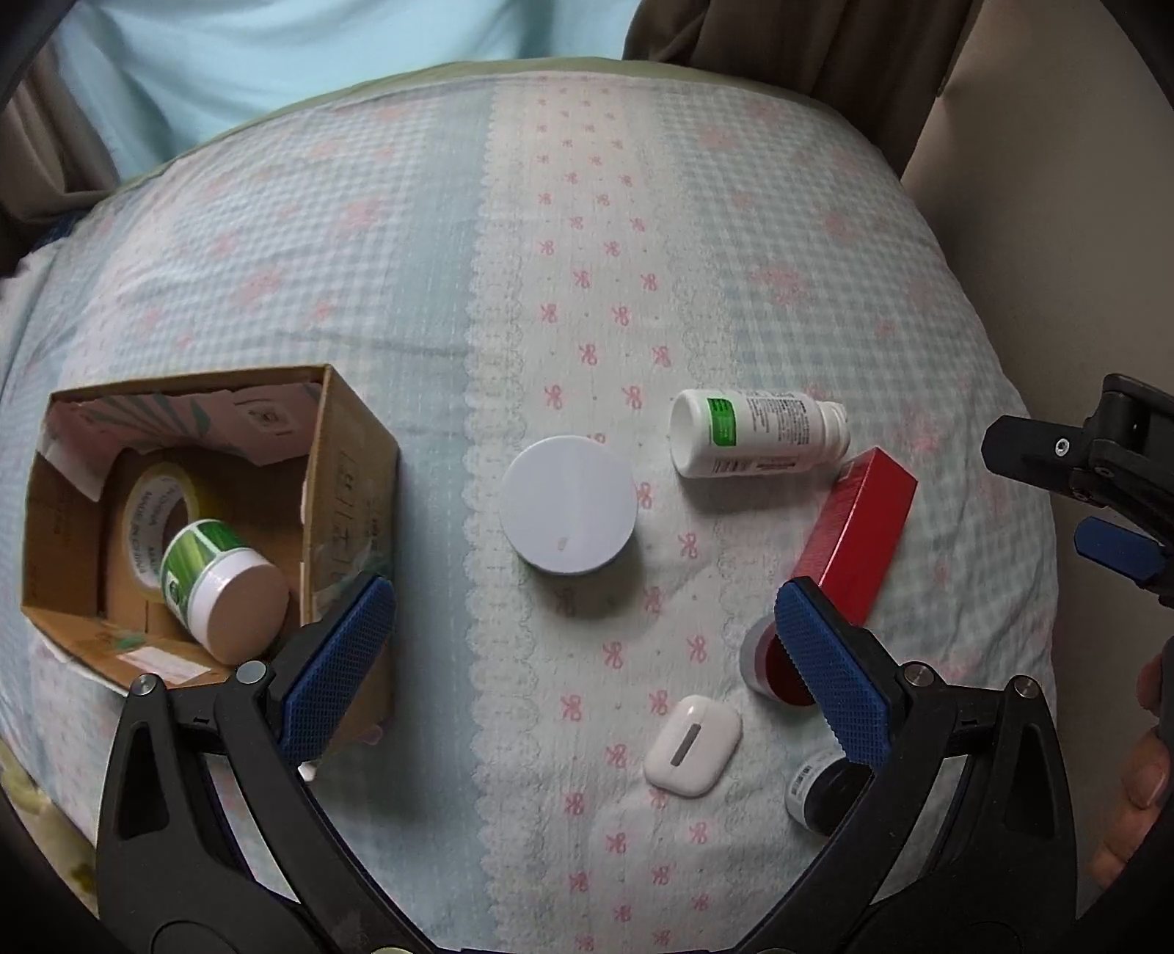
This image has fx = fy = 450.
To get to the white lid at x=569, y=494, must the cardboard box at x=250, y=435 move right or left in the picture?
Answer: Right.
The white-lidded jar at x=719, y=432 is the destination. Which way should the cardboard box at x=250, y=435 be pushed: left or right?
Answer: Right.
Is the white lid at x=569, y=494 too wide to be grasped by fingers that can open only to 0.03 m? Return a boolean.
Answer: True
